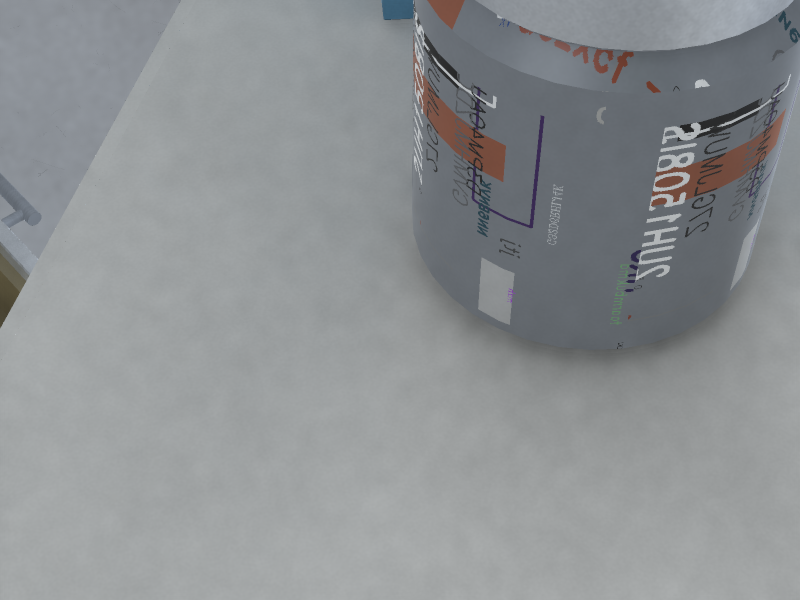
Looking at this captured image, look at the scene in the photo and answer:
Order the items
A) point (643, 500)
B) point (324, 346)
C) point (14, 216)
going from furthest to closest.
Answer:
point (14, 216) → point (324, 346) → point (643, 500)

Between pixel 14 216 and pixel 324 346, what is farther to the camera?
pixel 14 216

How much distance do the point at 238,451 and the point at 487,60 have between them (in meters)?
0.098

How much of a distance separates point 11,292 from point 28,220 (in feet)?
0.237

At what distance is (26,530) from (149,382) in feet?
0.139

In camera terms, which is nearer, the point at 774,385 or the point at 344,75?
the point at 774,385

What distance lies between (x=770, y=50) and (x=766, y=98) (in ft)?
0.037

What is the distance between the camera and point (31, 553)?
0.919 feet

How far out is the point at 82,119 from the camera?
1.261 meters

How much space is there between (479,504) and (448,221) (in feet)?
0.195

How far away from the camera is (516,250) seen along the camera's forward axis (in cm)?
28.8

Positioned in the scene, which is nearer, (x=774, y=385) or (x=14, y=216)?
(x=774, y=385)

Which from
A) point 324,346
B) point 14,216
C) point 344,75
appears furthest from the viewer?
point 14,216

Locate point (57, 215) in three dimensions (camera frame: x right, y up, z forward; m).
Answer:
(-0.288, 0.071, 1.185)

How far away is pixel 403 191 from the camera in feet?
1.130

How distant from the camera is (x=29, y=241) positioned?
3.827 feet

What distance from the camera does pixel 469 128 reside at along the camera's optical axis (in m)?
0.273

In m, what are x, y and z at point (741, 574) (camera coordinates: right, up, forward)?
(0.067, -0.054, 0.277)

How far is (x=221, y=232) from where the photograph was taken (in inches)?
13.22

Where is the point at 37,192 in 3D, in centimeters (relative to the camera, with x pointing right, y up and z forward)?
(-30.9, 9.2, 120.3)

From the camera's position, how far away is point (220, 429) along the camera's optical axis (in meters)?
0.299

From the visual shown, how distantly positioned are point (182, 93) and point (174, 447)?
0.364ft

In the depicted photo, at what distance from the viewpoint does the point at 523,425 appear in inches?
11.80
